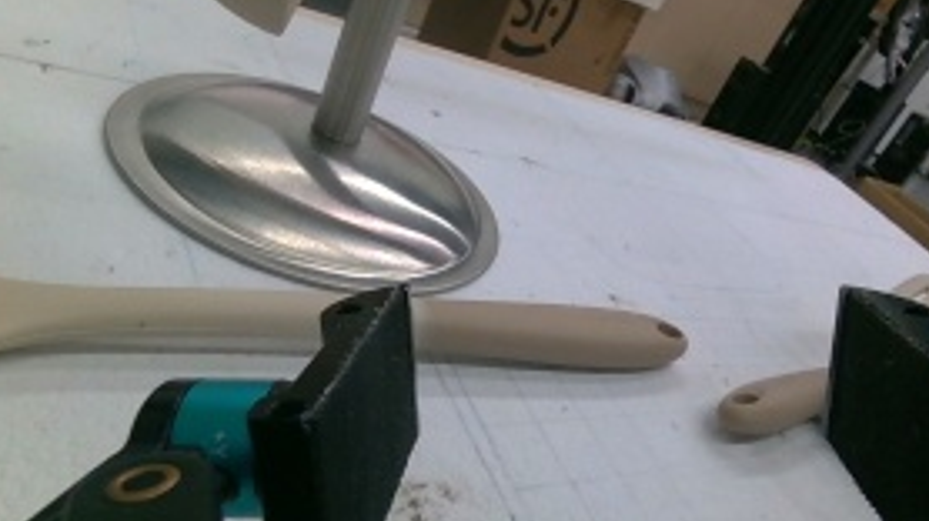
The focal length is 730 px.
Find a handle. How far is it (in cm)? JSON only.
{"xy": [773, 402], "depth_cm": 27.4}
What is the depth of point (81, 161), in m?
0.228
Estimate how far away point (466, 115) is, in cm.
41.3
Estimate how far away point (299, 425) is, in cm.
6.8
